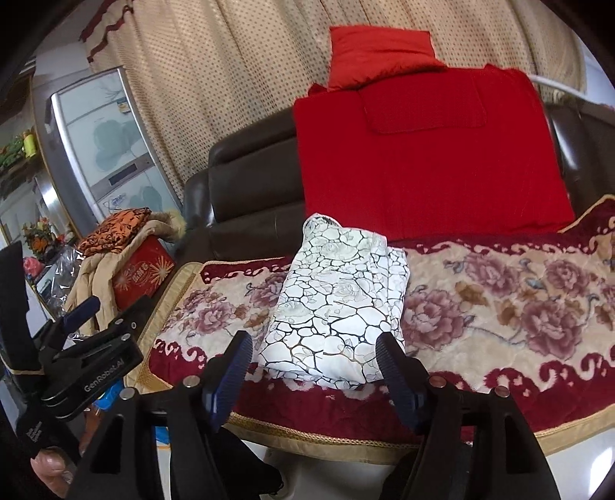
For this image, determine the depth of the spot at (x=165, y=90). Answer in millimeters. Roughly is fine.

around 810 millimeters

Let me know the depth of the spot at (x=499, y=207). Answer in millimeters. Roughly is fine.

around 493 millimeters

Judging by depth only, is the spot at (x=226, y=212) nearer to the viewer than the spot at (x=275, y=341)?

no

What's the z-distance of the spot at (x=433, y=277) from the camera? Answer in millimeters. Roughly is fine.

around 452 millimeters

